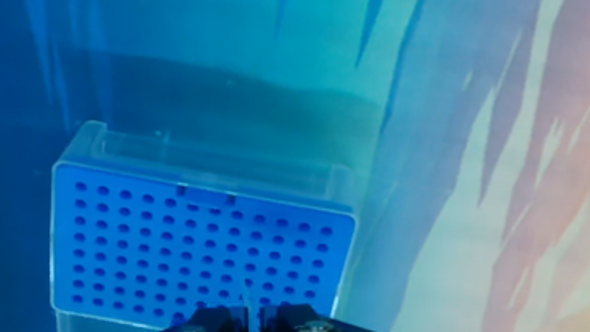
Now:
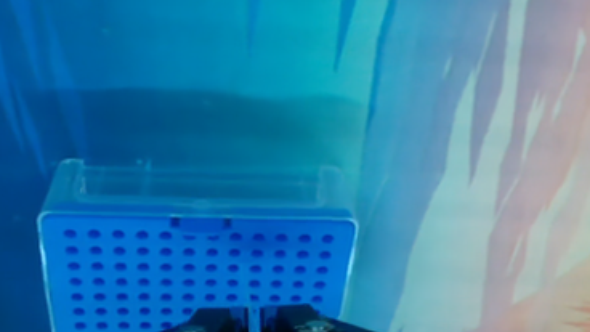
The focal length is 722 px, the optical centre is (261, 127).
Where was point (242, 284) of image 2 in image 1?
[238, 266]
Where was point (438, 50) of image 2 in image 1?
[459, 61]
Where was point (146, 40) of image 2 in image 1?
[179, 13]
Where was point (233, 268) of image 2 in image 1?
[231, 247]
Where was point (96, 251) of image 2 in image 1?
[103, 208]
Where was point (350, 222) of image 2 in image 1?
[351, 217]
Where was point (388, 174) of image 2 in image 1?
[398, 182]
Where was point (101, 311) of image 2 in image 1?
[100, 272]
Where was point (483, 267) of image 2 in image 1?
[485, 295]
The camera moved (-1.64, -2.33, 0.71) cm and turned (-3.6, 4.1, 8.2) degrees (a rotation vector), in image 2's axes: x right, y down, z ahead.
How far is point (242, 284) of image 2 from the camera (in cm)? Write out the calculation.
In image 1: (238, 266)
Lens distortion: small
Without the rotation = (238, 266) rotated by (3.6, -4.1, -8.2) degrees = (203, 226)
Shift in y = 226 - 284 = -58 px
Pixels from centre = 226 - 127 = 99 px
Depth = (focal length × move down - pixels from centre × move ahead) / shift = (722 × (-2.33) - 99 × 0.71) / (-58) = (-1682.26 - 70.29) / (-58) = -1752.55 / (-58) = 30.2 cm
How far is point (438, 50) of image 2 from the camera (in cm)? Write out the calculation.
In image 1: (459, 61)
Lens distortion: small
Without the rotation = (459, 61) rotated by (3.6, -4.1, -8.2) degrees = (392, -7)
Shift in y = -7 - 50 = -57 px
Pixels from centre = -7 - 127 = -134 px
Depth = (focal length × move down - pixels from centre × move ahead) / shift = (722 × (-2.33) - (-134) × 0.71) / (-57) = (-1682.26 - (-95.14)) / (-57) = -1587.12 / (-57) = 27.8 cm
